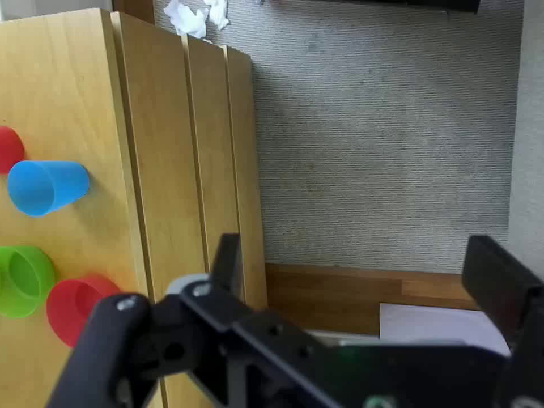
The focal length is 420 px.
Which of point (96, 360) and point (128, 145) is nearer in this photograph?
point (96, 360)

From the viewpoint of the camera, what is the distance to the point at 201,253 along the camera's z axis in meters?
0.884

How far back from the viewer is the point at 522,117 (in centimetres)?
93.2

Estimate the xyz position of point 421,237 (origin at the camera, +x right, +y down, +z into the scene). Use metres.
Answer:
(0.464, 0.105, 1.293)

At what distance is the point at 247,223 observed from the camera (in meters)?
1.221

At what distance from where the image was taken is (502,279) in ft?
0.436

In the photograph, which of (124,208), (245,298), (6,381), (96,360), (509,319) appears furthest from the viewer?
(245,298)

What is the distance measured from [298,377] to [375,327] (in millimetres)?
1405

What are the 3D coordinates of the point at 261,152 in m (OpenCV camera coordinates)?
(-0.034, -0.167, 1.357)

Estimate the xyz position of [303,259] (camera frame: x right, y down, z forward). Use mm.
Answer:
(106, 187, 1401)

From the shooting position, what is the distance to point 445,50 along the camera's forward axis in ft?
3.800

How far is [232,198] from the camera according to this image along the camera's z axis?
1.085 meters

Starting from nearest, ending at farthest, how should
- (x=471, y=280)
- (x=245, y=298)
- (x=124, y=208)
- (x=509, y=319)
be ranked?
1. (x=509, y=319)
2. (x=471, y=280)
3. (x=124, y=208)
4. (x=245, y=298)

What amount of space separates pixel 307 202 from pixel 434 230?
0.402 metres

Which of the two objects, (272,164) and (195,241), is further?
(272,164)

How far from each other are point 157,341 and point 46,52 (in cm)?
62.6

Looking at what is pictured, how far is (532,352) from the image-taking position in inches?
3.31

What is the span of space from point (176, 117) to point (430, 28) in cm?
79.4

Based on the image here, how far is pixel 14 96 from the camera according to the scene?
629 millimetres

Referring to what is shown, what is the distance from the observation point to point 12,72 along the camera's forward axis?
0.621 m

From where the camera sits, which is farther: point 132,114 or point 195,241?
point 195,241

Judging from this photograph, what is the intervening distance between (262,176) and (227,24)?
48.6cm

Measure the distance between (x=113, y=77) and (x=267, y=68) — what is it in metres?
0.774
